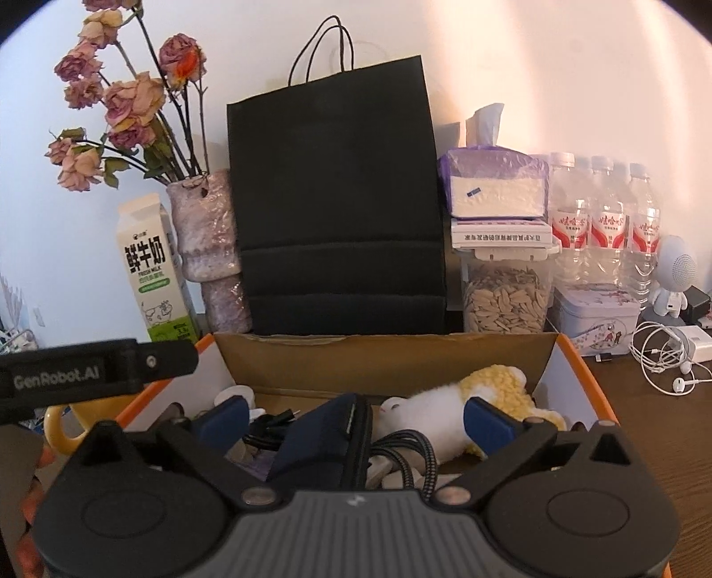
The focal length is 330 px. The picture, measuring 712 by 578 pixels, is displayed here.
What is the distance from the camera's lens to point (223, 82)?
0.41 m

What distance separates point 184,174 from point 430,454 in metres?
0.45

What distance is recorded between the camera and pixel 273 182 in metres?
0.36

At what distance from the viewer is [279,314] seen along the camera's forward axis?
433mm

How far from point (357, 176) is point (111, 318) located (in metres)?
0.83

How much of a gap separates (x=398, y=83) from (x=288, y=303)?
0.30 metres

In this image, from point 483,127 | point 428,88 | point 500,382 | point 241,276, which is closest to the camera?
point 500,382

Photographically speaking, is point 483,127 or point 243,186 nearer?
point 483,127

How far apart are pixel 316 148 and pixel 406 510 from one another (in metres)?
0.36

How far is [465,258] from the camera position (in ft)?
1.08

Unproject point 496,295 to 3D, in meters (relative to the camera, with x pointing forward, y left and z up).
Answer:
(0.335, -0.151, 0.028)

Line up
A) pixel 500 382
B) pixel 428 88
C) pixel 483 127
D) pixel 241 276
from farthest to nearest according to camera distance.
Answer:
pixel 241 276 → pixel 428 88 → pixel 483 127 → pixel 500 382

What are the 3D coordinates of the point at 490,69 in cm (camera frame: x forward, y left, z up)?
(32.0, -17.8, 33.7)

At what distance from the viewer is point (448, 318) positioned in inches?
15.11

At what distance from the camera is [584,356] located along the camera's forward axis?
31.5cm

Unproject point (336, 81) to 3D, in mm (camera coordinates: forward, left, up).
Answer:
(290, 23, 261)

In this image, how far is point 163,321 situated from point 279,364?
24.5 centimetres

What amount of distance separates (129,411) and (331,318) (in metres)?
0.26

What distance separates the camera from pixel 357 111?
0.977 ft

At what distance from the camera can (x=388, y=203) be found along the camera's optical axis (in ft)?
1.09

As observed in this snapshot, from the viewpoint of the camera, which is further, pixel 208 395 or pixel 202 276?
pixel 202 276

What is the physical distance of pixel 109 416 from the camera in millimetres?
260
